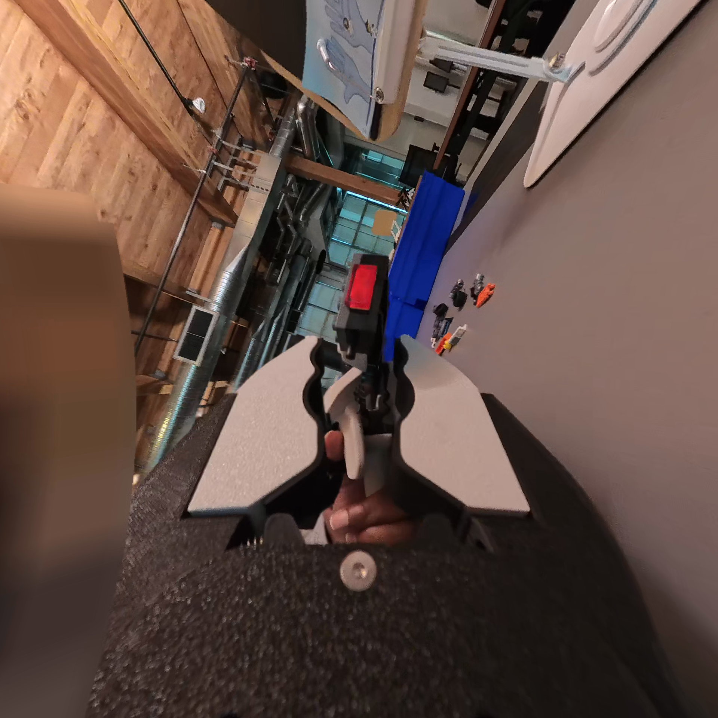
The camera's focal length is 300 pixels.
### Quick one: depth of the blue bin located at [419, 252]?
667 mm.

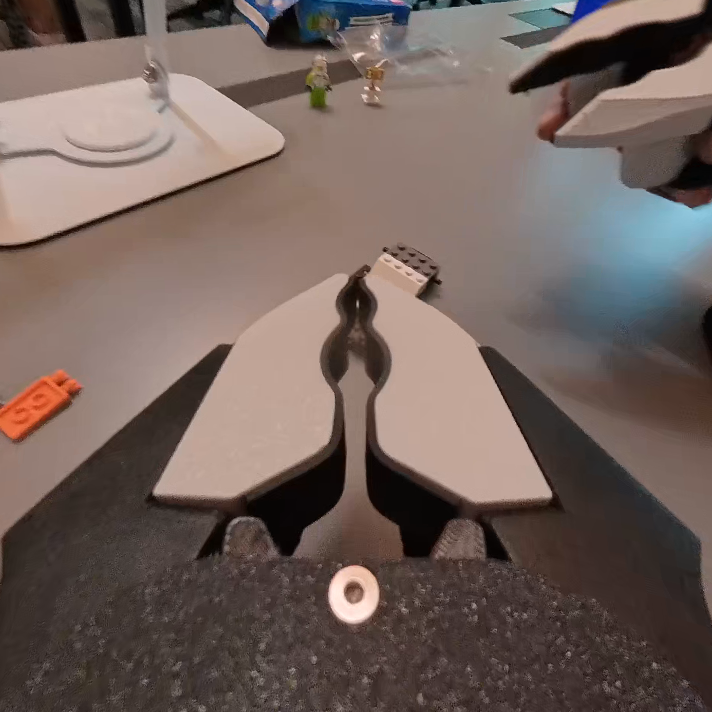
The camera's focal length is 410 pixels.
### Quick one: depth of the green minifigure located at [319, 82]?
363 mm.

